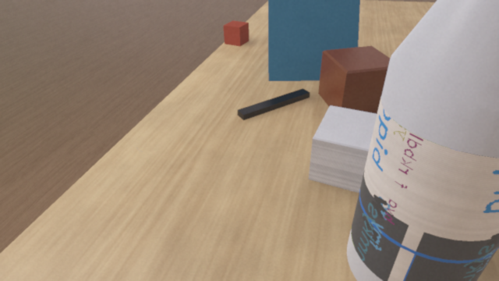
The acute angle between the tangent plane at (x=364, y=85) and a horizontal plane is 90°.
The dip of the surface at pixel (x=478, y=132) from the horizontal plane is 90°.
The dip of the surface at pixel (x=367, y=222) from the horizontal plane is 90°.
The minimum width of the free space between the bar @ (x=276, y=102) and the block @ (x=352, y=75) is 1.0 cm.
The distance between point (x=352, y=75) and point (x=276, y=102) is 7.0 cm.
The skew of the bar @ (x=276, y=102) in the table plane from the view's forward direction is 59°.
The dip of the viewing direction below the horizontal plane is 35°.
